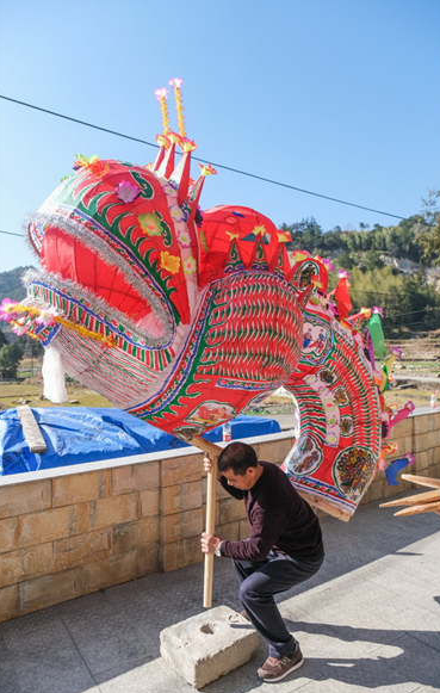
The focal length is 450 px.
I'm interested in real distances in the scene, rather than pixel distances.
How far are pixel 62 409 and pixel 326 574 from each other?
10.1 feet

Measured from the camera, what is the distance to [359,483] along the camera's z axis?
278 cm

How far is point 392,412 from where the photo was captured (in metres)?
3.12

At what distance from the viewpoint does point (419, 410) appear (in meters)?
5.59

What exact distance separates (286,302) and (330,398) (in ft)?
3.01

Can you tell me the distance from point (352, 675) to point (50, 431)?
2.99 m

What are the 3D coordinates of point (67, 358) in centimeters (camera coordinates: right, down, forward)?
(-61, 5, 182)

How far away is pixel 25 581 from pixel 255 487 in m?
1.61

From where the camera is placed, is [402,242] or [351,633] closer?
[351,633]

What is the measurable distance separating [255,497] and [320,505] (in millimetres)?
763

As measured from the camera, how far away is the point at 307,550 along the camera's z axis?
2.29 meters

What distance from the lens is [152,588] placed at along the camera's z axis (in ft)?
10.0

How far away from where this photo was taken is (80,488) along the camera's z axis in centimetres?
289

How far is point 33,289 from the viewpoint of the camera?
5.61ft

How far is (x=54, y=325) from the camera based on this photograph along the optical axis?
5.40ft

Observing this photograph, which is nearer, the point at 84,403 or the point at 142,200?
the point at 142,200

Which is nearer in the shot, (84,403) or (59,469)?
(59,469)

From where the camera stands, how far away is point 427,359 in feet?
102

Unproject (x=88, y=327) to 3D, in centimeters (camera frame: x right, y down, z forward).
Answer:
(-48, -7, 166)

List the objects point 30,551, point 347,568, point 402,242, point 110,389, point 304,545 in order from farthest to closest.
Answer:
point 402,242 → point 347,568 → point 30,551 → point 304,545 → point 110,389

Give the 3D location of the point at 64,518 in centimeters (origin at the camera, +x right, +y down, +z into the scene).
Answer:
(-97, 108, 284)

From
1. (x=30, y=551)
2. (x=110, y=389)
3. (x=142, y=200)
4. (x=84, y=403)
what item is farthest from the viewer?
(x=84, y=403)

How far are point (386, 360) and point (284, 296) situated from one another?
1578 mm
